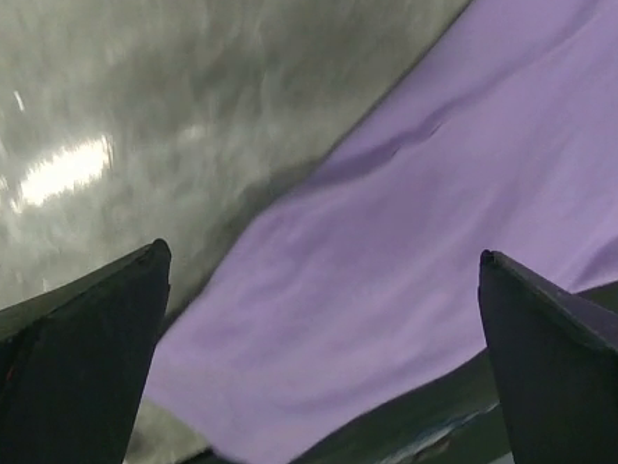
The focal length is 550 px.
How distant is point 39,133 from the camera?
0.21 metres

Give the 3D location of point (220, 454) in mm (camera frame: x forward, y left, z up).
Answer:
(315, 49, -124)

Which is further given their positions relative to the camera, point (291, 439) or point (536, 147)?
point (291, 439)

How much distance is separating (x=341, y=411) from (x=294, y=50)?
0.20 m

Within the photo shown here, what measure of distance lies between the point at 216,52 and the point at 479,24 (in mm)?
115

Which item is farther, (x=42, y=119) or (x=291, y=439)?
(x=291, y=439)

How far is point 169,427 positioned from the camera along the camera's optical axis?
0.30 meters

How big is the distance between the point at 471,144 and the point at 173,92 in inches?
5.50

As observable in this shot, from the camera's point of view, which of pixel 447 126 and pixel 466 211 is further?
pixel 466 211

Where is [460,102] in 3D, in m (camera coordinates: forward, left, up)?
(0.247, -0.071, 0.060)

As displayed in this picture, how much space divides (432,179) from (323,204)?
5.5cm

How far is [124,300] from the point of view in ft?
0.41

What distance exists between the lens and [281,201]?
0.823ft

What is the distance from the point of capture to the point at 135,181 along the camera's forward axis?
0.758ft

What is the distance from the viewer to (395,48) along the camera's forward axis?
22.8 centimetres

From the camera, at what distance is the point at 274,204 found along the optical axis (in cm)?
25.0

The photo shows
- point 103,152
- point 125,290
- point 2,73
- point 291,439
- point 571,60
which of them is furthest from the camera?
point 291,439

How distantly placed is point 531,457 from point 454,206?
0.580 ft

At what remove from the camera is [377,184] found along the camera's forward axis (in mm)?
258

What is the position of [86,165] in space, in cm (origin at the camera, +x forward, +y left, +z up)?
(22.3, 8.9, 2.7)

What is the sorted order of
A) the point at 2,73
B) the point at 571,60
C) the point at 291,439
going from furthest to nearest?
the point at 291,439, the point at 571,60, the point at 2,73

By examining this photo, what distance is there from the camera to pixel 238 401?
0.30 m

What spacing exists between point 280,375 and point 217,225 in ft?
0.32
